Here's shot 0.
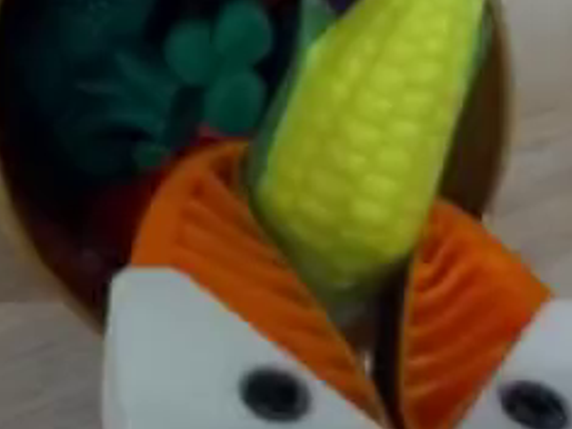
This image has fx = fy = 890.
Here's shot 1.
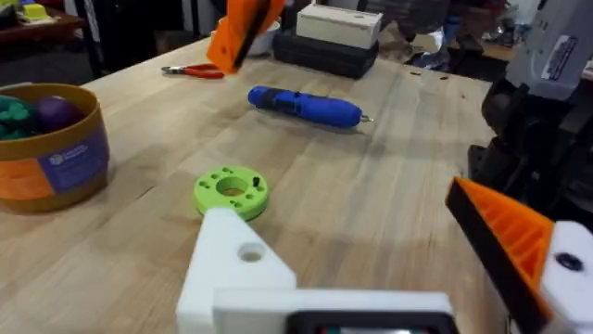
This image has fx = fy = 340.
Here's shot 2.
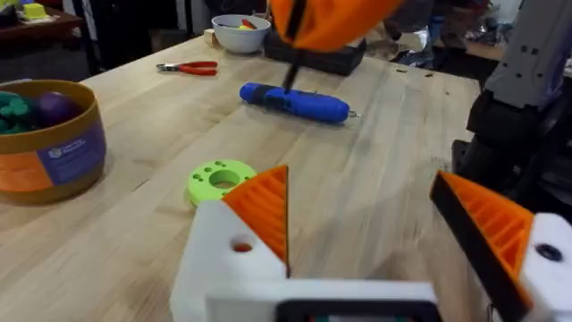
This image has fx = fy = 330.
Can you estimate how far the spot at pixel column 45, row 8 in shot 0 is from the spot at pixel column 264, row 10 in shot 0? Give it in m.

~0.059 m

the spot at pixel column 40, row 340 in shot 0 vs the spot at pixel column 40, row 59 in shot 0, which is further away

The spot at pixel column 40, row 340 in shot 0 is farther.

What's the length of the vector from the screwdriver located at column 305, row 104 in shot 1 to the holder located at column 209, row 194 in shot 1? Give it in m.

About 0.263 m, straight-line.

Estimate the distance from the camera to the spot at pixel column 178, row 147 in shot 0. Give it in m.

Looks like 0.238 m.

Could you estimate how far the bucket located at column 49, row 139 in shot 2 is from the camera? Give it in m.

It's about 0.329 m away.

